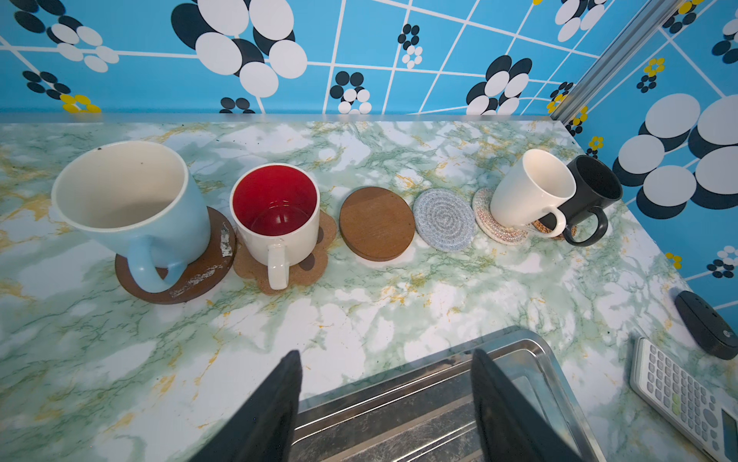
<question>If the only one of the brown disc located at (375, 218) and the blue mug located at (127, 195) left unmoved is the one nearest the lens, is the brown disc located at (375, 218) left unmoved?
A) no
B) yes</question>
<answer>A</answer>
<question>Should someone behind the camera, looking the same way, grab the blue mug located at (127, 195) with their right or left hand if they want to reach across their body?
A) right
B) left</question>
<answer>A</answer>
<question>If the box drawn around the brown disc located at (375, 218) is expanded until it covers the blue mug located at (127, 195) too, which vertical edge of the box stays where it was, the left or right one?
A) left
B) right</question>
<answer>B</answer>
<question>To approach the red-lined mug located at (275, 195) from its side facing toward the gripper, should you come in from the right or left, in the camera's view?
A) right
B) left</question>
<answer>A</answer>
